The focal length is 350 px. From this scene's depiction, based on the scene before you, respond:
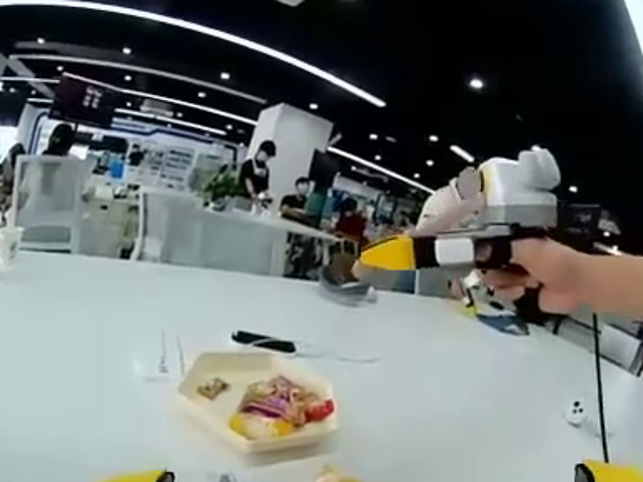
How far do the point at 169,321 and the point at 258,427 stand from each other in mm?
297

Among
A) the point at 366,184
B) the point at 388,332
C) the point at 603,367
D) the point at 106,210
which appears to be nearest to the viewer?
the point at 388,332

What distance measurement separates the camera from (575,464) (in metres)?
0.340

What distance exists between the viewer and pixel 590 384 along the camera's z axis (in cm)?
69.9

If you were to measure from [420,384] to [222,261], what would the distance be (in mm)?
807

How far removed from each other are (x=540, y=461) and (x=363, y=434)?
0.264m

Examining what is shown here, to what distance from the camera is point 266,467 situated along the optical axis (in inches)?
11.17

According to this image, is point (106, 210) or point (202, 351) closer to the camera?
point (202, 351)

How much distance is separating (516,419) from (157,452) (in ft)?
1.740

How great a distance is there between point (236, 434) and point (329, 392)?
0.146 m

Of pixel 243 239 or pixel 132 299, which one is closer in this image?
pixel 132 299

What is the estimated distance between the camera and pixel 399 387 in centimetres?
50.8

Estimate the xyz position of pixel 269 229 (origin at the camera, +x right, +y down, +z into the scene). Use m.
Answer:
(-0.185, -0.044, 1.261)

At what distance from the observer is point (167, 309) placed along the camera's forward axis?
59.5 cm

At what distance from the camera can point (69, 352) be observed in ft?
1.210

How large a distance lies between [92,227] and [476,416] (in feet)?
7.634

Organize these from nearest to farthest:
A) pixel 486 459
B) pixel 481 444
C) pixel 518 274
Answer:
pixel 518 274 < pixel 486 459 < pixel 481 444

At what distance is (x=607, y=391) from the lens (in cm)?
66.4

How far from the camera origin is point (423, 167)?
5578mm

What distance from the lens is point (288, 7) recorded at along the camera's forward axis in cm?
315.3

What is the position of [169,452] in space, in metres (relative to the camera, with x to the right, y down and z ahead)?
(-0.152, 0.189, 0.268)

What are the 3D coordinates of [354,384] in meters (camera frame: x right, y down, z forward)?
(0.047, 0.210, 0.489)

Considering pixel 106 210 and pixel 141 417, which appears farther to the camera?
pixel 106 210
